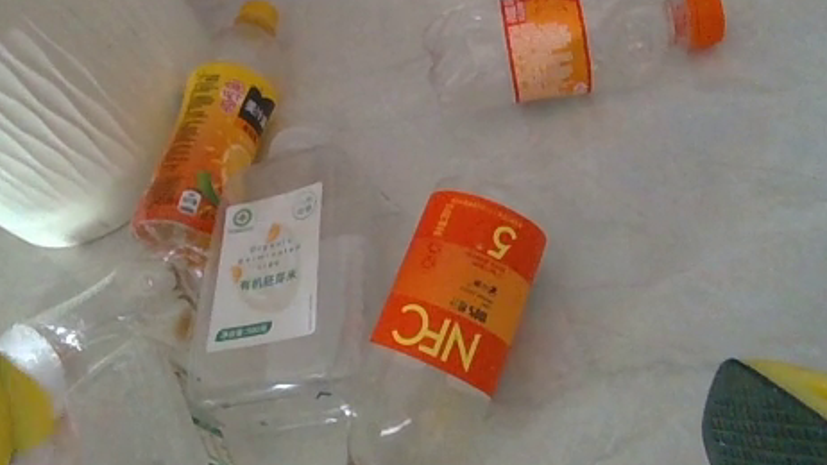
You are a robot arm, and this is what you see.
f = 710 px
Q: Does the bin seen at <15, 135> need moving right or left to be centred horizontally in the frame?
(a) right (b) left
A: a
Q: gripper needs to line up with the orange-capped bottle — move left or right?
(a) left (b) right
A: b
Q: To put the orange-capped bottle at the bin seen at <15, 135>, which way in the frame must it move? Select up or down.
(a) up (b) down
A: b
